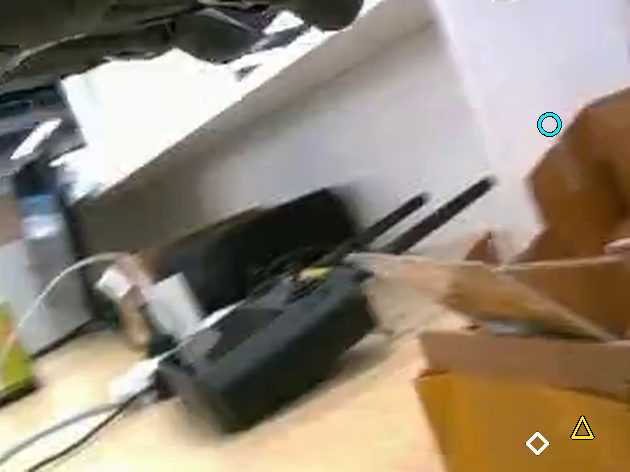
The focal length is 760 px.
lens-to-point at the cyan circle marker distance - 55.9 cm
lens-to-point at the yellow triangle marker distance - 20.0 cm
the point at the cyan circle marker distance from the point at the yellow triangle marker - 39.6 cm
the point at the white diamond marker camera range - 22.1 cm
